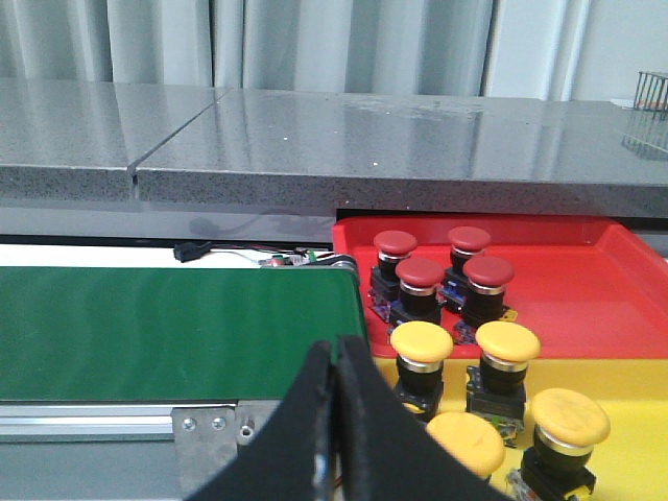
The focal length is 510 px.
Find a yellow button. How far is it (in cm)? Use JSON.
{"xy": [421, 341], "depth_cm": 31.5}
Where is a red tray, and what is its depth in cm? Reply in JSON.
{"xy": [588, 287], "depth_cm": 52.6}
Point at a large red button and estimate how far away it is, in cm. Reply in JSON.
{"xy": [485, 270], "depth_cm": 39.6}
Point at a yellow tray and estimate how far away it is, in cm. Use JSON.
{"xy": [629, 463], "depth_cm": 32.9}
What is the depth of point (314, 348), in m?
0.11
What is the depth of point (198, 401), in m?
0.28
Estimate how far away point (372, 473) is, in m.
0.07
